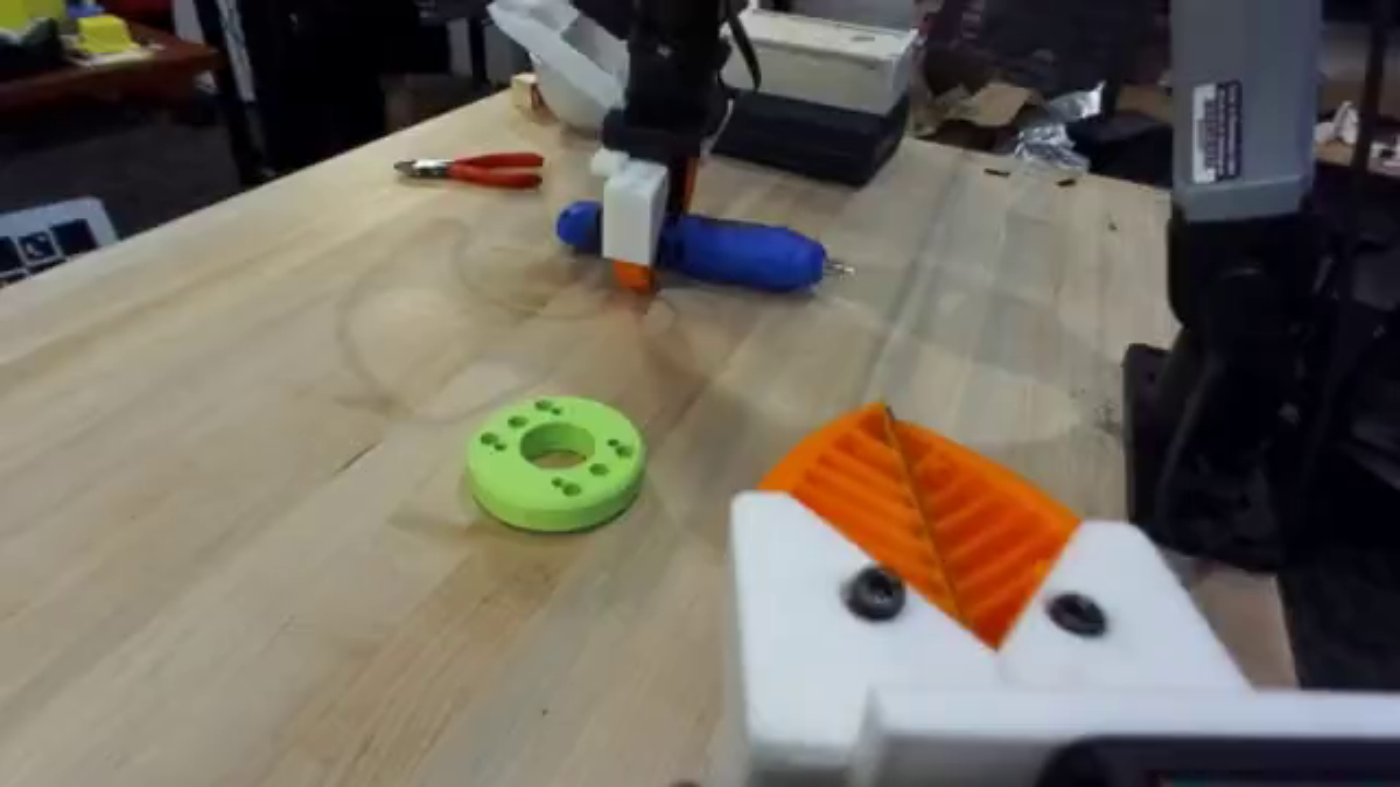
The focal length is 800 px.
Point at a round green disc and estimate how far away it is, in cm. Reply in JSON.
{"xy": [552, 433], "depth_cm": 41.6}
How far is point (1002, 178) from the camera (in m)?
0.832
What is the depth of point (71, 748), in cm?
28.0
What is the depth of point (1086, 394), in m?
0.512
